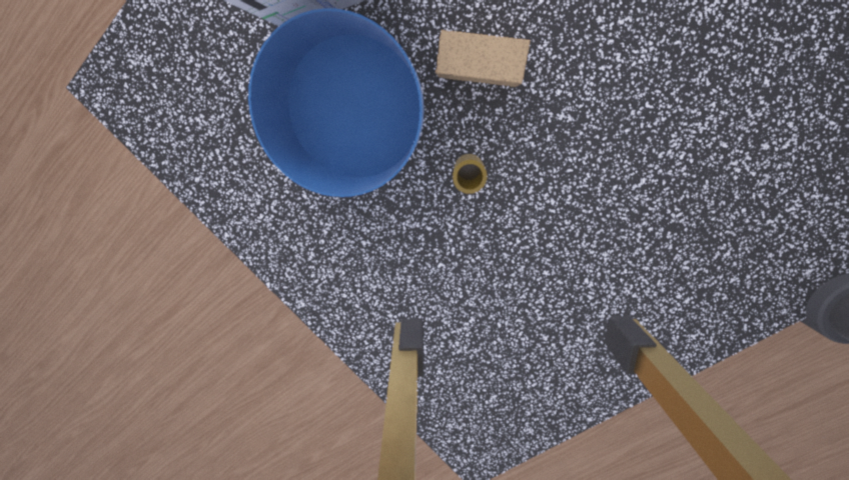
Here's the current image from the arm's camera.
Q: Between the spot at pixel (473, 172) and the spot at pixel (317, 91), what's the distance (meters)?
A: 0.207 metres.
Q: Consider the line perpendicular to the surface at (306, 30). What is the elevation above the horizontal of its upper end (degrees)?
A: 5 degrees.
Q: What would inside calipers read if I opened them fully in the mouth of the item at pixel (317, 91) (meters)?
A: 0.173 metres.
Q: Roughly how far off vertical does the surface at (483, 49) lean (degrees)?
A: 90 degrees.
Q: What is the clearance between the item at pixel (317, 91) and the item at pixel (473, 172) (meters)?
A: 0.048 metres.
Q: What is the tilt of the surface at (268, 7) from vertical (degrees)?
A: 0 degrees.
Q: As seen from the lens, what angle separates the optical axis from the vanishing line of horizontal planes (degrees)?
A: 70 degrees.
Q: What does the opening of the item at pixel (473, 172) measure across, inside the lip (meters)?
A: 0.028 metres.
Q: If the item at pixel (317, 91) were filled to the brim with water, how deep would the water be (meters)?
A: 0.073 metres.
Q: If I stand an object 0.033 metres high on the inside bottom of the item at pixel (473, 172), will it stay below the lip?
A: Yes.
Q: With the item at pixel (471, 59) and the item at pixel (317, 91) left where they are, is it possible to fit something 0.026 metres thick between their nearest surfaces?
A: No.
